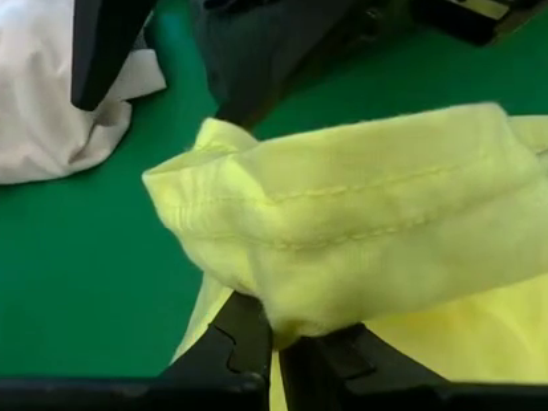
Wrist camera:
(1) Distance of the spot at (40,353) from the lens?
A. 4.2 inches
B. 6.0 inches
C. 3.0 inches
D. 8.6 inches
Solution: D. 8.6 inches
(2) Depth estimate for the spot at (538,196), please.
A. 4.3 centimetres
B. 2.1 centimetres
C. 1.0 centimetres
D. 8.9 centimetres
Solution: D. 8.9 centimetres
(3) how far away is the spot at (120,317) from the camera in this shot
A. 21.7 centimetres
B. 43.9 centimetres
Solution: A. 21.7 centimetres
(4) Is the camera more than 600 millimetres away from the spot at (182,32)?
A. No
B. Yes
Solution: A. No
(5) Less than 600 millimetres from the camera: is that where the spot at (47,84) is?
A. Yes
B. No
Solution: A. Yes
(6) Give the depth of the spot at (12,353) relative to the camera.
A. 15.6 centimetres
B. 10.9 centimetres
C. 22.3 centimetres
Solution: C. 22.3 centimetres
